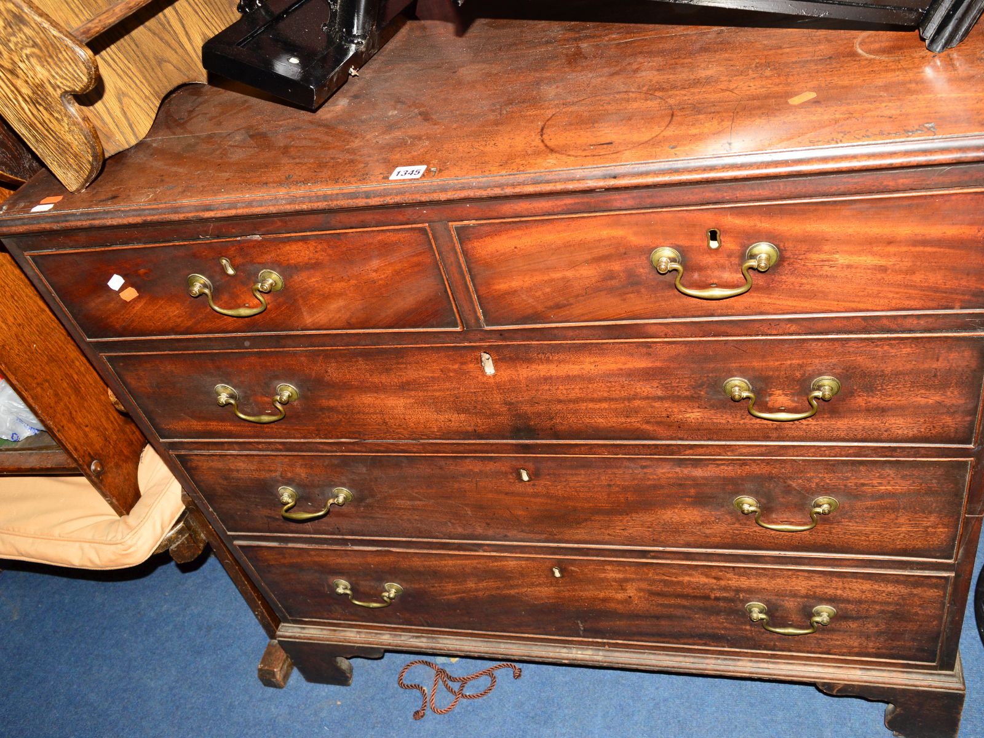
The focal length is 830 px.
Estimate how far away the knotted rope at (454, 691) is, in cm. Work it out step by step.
Endpoints: (407, 688), (514, 664)
Real size ~ 24.8 cm
Size in the image = sqrt((514 - 407)**2 + (688 - 664)**2) = 110 px
Depth = focal length * real size / size in the image = 830 * 24.8 / 110 = 187.1 cm
